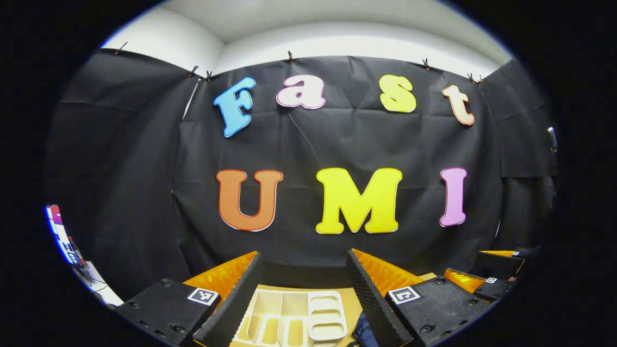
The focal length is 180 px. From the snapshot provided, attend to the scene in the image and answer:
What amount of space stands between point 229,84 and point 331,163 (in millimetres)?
733

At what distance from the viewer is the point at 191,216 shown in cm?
63.1

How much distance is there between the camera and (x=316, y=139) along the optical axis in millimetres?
671

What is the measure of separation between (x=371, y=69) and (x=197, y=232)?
1.254 m

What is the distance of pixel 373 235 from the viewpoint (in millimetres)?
608

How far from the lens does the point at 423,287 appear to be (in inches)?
2.12

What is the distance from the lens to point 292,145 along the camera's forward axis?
26.75 inches

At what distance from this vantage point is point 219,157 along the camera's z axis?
2.228 feet

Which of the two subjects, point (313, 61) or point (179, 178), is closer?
point (179, 178)

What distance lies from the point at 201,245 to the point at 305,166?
647 millimetres

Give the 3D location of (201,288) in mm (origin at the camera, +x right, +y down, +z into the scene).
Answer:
(-61, 73, 62)

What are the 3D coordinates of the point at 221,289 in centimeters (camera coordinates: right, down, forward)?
(-5.1, 7.5, 6.9)

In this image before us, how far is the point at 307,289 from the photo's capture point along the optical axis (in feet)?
2.013

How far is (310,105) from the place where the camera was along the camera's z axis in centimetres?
69.9

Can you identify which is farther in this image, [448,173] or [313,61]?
[313,61]

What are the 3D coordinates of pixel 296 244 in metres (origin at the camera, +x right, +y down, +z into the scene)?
(-0.048, 0.321, 0.632)

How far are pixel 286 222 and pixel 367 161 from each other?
41.4 cm

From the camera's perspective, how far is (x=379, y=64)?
2.280 feet

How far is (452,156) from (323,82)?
0.712 metres

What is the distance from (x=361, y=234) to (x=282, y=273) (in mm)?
385
